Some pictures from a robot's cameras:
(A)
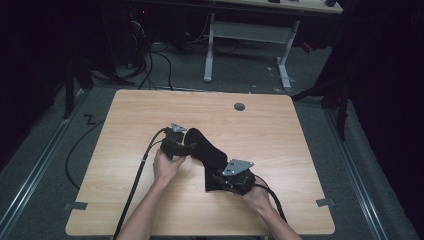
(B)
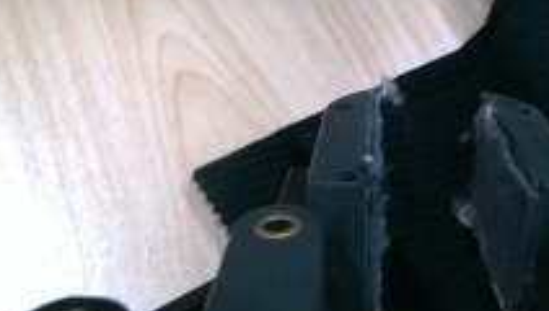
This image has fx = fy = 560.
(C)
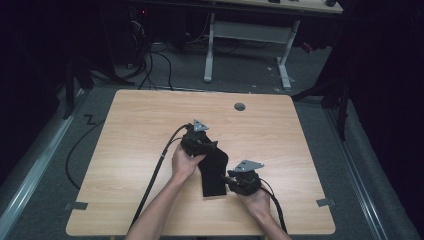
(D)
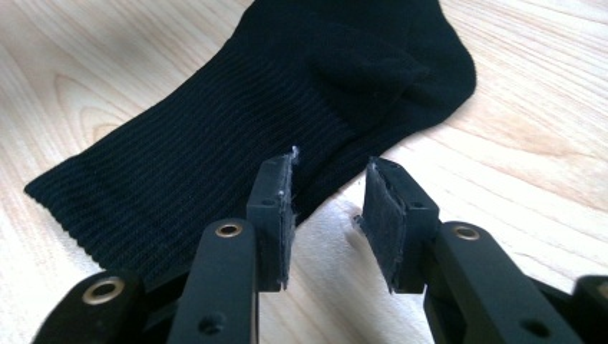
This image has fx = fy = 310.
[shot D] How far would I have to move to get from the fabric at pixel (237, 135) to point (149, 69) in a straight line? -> Approximately 0.077 metres
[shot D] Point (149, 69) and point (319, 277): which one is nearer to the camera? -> Point (319, 277)
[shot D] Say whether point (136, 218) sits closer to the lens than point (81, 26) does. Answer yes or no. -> Yes
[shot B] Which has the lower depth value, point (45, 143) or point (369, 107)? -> Point (369, 107)
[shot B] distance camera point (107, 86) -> Approximately 0.168 metres
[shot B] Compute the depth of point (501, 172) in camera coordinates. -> Approximately 0.086 metres
